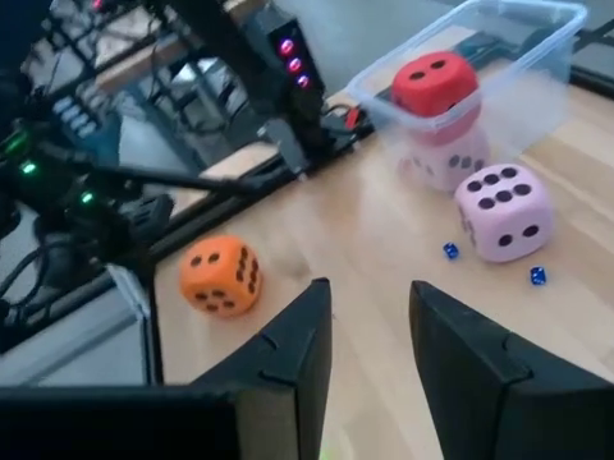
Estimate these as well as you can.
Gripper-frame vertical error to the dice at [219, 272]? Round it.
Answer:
18 cm down.
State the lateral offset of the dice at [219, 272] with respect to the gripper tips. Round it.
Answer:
15 cm to the left.
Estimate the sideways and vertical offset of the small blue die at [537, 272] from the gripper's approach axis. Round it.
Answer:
20 cm to the right, then 14 cm down.
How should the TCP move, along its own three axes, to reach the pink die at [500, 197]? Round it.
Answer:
16 cm to the right, then 7 cm down, then 32 cm forward.
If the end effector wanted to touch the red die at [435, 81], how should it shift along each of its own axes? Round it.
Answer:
10 cm to the right, then 5 cm up, then 39 cm forward.
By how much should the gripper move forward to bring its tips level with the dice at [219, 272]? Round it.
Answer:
36 cm.
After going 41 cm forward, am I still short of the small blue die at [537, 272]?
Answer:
No.
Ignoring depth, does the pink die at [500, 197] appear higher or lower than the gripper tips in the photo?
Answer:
Higher.
